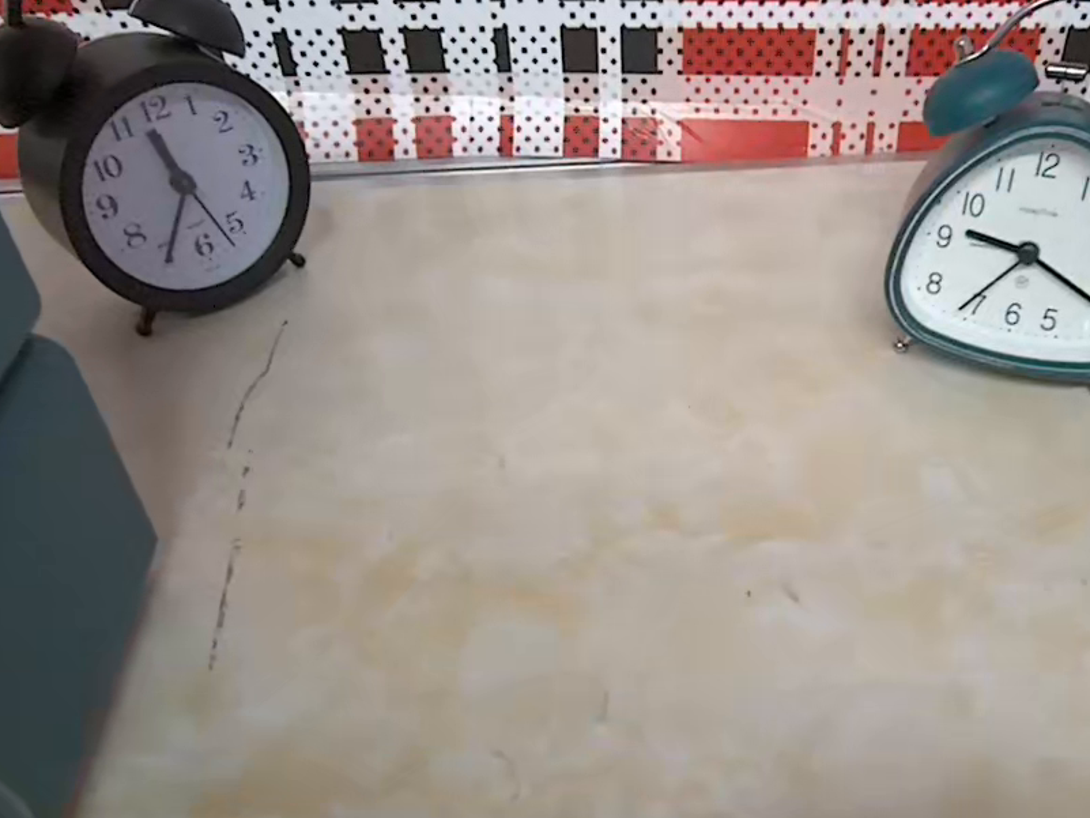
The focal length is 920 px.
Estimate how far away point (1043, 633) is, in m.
0.247
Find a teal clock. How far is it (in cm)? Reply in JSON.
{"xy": [1032, 255], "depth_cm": 29.0}
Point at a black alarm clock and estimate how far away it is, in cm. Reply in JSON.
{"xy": [161, 153], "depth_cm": 31.7}
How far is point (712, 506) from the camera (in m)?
0.282
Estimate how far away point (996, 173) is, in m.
0.284
